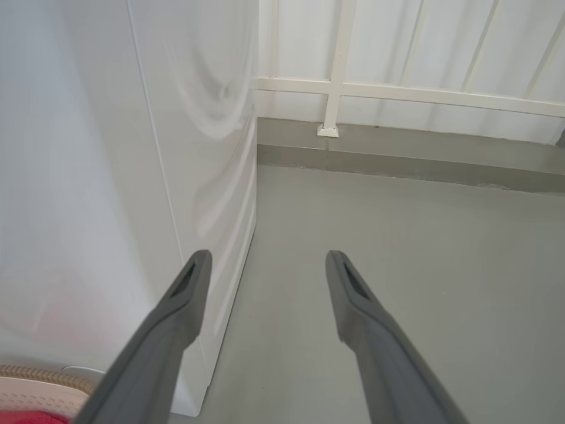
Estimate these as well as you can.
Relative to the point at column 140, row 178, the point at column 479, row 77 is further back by 93 cm.
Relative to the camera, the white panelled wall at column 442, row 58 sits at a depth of 108 cm.
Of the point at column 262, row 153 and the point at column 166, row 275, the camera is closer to the point at column 166, row 275.
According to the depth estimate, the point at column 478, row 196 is 99 cm from the camera.
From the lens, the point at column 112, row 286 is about 20 cm away.
